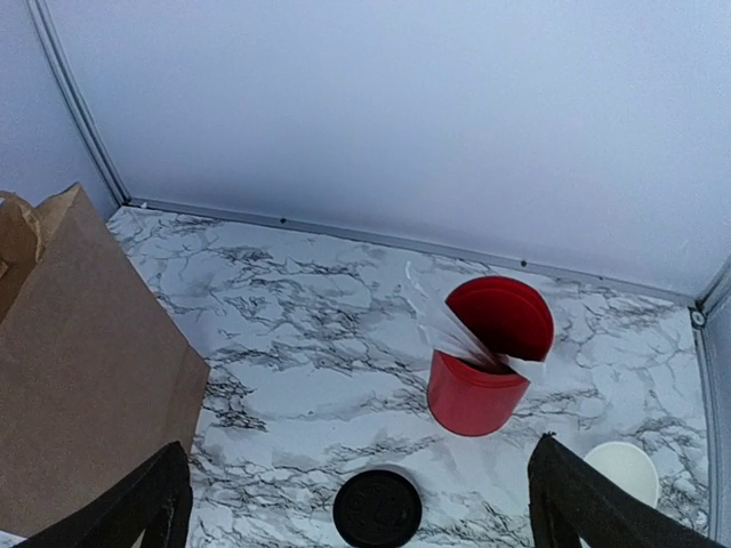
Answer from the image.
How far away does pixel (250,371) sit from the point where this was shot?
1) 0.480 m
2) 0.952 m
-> 1) 0.480 m
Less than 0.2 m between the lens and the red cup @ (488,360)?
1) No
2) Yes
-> 1) No
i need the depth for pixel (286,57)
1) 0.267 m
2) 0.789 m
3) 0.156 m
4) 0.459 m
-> 4) 0.459 m
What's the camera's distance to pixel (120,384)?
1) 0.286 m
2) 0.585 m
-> 1) 0.286 m
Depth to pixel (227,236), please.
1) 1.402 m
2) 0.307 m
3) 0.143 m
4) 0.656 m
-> 4) 0.656 m
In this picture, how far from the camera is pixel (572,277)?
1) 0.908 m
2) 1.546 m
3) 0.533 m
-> 3) 0.533 m
